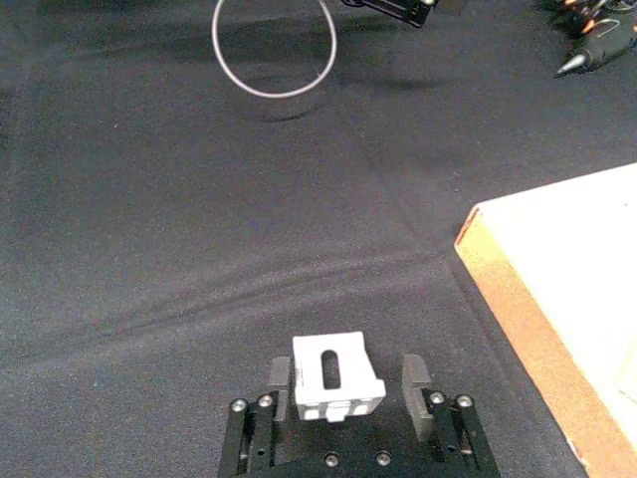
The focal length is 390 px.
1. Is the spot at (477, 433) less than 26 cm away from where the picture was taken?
Yes.
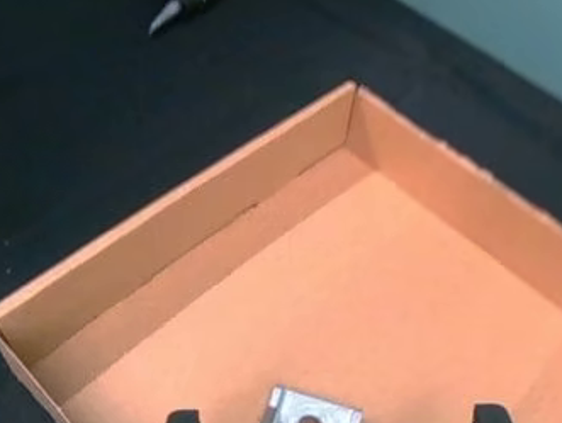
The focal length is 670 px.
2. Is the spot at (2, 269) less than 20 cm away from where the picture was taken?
No.
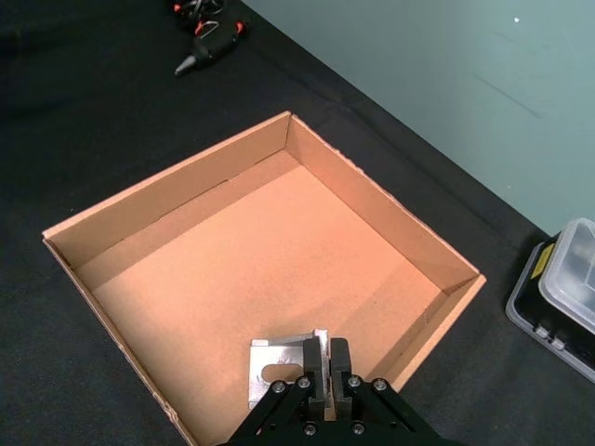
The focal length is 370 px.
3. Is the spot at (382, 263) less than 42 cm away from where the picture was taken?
Yes.
